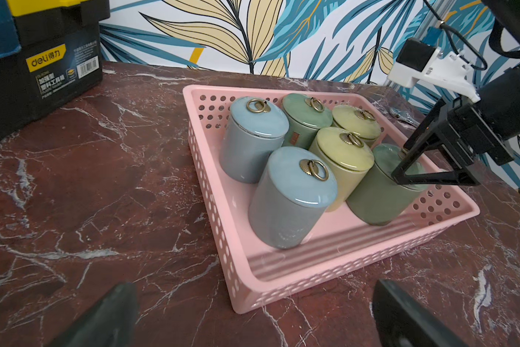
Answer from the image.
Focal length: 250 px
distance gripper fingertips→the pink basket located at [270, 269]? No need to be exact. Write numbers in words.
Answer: Twenty centimetres
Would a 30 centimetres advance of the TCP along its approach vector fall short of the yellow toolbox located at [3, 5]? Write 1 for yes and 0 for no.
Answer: 0
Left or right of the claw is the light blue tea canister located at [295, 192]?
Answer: Right
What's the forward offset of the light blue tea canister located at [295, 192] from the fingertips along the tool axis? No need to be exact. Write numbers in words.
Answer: Fourteen centimetres
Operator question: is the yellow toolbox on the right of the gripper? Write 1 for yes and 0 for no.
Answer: 0
